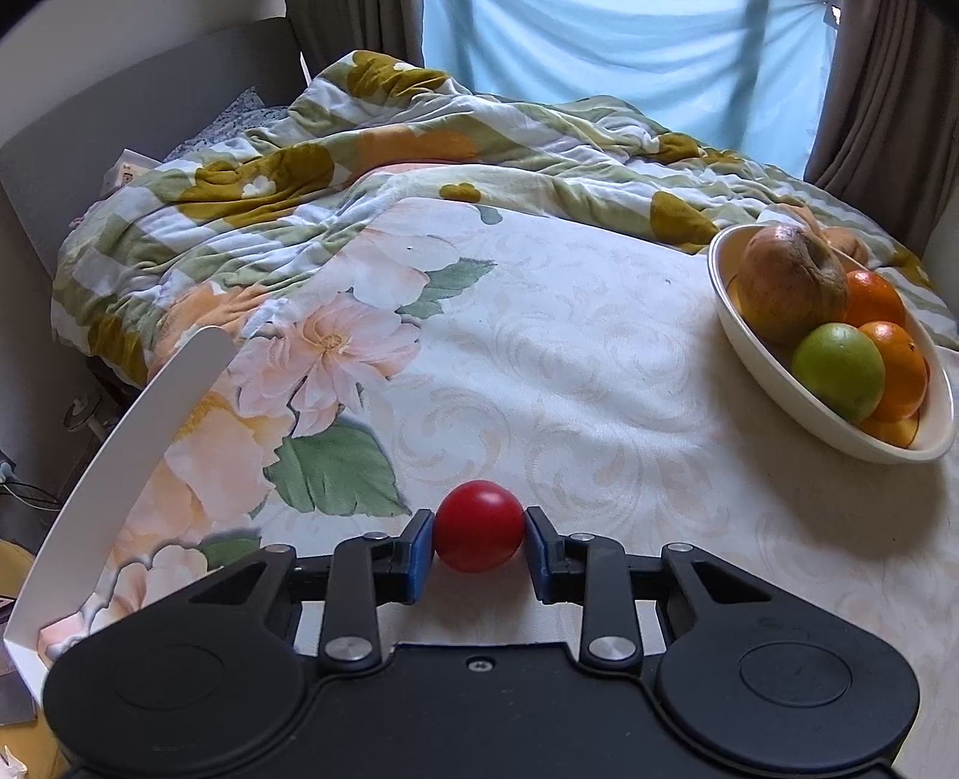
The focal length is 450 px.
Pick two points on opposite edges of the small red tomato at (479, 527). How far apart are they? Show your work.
Actual size ≈ 3.0 cm
Edge pixels: (479, 480), (479, 573)
Size in the image = 573 − 480 = 93 px
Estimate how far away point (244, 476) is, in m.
0.18
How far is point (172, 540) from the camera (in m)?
0.16
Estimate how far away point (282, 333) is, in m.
0.23
